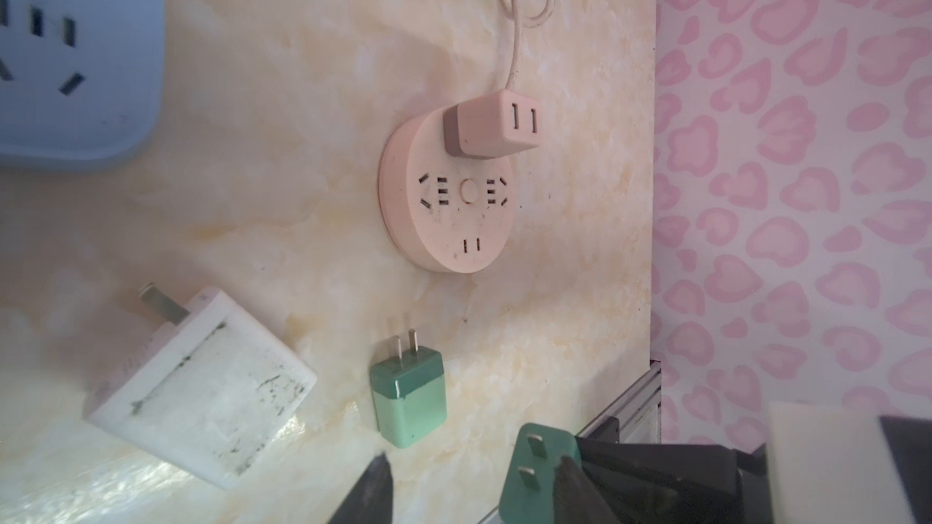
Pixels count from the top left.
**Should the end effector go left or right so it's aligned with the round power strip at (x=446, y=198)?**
Looks like left.

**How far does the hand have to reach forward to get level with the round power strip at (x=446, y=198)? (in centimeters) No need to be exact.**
Close to 15 centimeters.

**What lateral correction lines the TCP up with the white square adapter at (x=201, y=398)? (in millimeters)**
Estimate: 101 millimeters left.

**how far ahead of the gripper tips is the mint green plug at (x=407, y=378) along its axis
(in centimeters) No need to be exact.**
About 10 centimeters along the axis.

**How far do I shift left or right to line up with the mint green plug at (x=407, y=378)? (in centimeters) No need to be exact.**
Roughly 4 centimeters left.

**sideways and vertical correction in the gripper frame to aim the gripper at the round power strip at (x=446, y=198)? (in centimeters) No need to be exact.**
It's 2 centimeters left and 3 centimeters up.

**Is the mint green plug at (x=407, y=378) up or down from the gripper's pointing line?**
You'd move down.

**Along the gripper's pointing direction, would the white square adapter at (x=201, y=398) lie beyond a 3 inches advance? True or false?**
false

